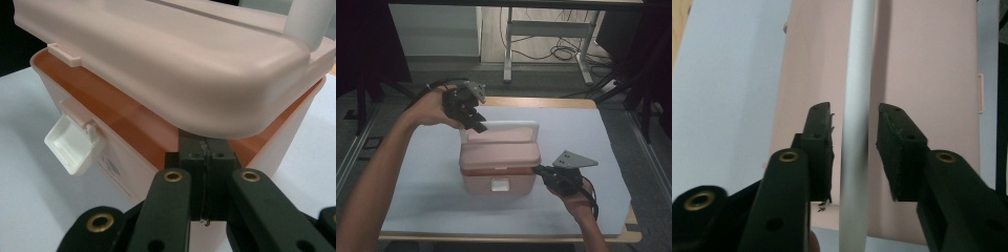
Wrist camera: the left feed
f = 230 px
The camera is separated from the white latch near 71,141 by 0.166 meters.
Seen from the camera, the spot at 81,125 lies at a depth of 0.148 meters.
Looking at the spot at 5,209 and the spot at 70,146, the camera sits closer to the spot at 70,146.
Ranking the spot at 211,125 and the spot at 127,150 by depth, the farther comes out as the spot at 127,150.
Along the camera's viewing axis, the spot at 274,170 is 0.238 meters out.
Measured from the camera, the spot at 205,61 is 0.076 meters away.
